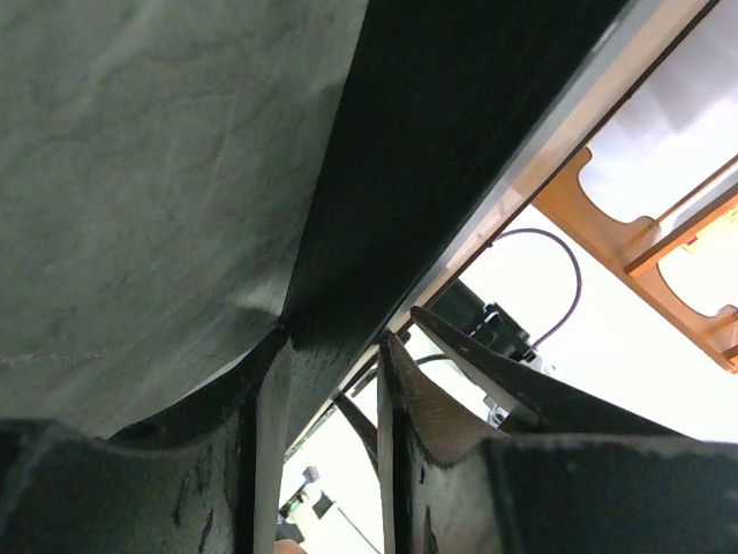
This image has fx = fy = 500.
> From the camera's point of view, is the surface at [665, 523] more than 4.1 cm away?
No
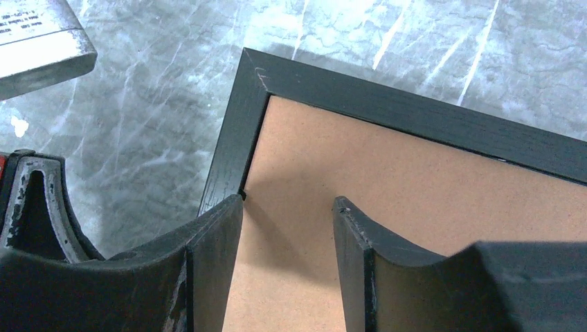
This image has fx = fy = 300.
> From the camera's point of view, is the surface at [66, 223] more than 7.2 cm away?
Yes
